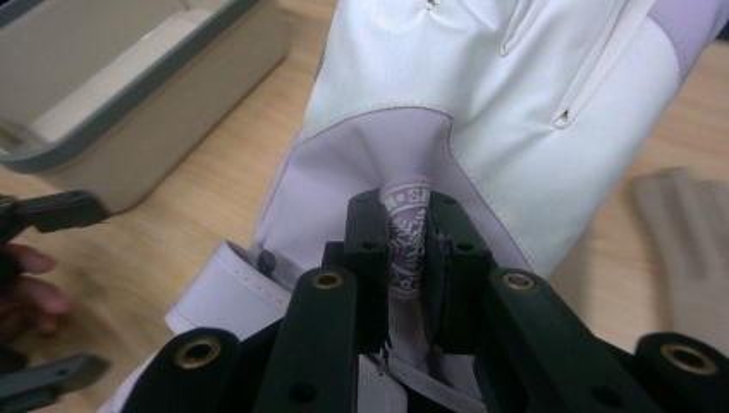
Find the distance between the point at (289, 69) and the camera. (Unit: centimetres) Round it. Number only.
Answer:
38
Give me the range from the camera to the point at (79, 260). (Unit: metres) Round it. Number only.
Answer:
0.29
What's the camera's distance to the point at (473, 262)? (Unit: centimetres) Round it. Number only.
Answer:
7
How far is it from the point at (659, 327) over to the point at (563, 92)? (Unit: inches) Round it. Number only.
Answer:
8
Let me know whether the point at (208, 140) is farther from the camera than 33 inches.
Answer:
No.
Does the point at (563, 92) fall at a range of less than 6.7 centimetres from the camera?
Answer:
No.
